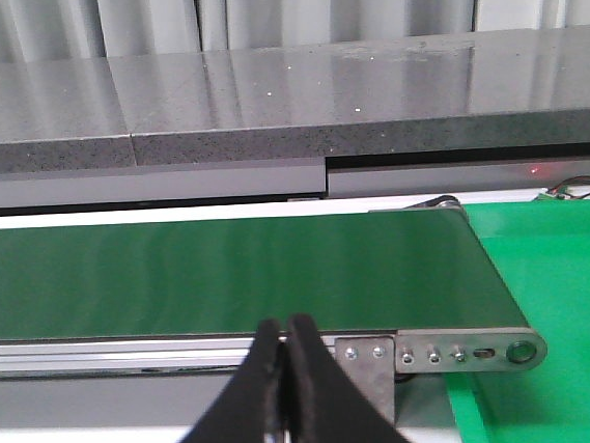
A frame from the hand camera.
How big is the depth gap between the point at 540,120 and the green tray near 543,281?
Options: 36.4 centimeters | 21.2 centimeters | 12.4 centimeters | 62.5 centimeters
12.4 centimeters
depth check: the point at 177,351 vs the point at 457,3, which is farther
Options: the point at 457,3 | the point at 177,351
the point at 457,3
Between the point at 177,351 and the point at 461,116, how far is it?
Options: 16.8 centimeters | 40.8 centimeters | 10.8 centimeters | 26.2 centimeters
40.8 centimeters
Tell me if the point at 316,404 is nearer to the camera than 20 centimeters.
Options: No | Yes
Yes
